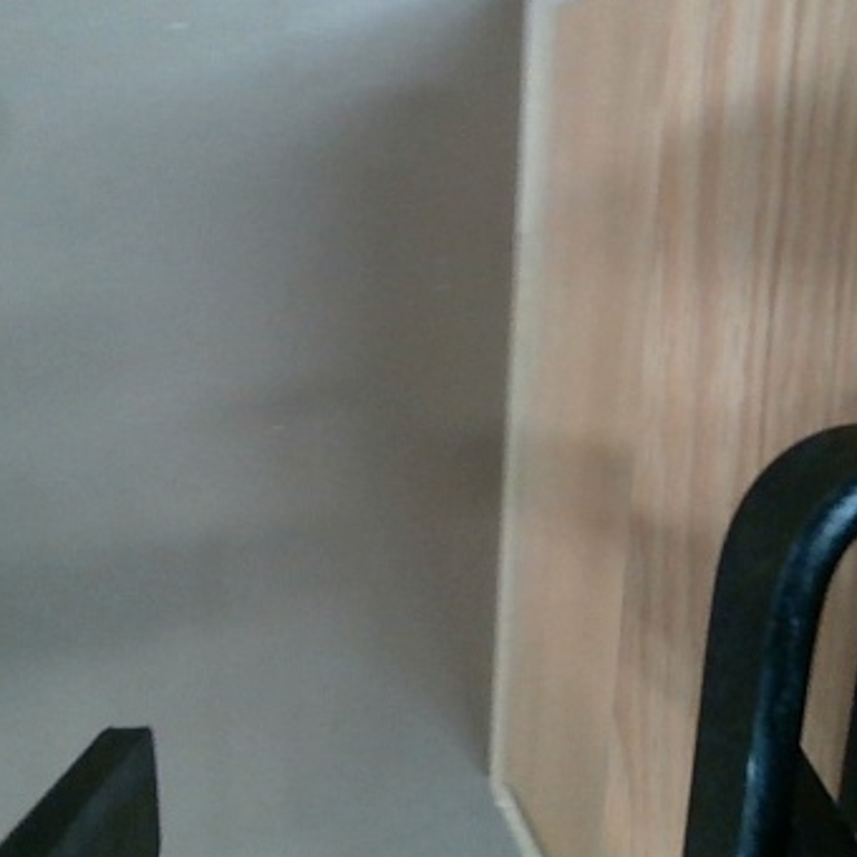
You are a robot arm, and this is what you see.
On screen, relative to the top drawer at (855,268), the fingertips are lower.
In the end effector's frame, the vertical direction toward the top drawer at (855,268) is up.
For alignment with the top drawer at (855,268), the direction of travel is right.
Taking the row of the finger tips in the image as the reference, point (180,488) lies above it.
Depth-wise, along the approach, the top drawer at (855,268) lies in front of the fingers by 1.0 cm.
